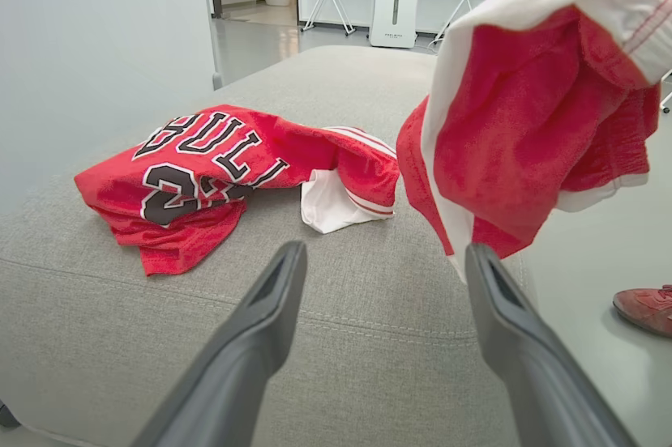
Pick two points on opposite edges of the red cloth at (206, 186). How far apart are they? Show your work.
True size: about 23.4 cm
Endpoints: (101, 215), (379, 140)
Size in the image = sqrt((379 - 101)^2 + (215 - 140)^2) = 288 px
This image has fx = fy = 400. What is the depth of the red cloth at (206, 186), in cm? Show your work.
Depth = focal length * true size / size in the image = 400 * 23.4 / 288 = 32.5 cm
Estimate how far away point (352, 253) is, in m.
0.326
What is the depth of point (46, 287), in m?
0.314
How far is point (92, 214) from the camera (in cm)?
34.7
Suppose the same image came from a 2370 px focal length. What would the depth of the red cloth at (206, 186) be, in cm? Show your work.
Depth = focal length * true size / size in the image = 2370 * 23.4 / 288 = 192.6 cm
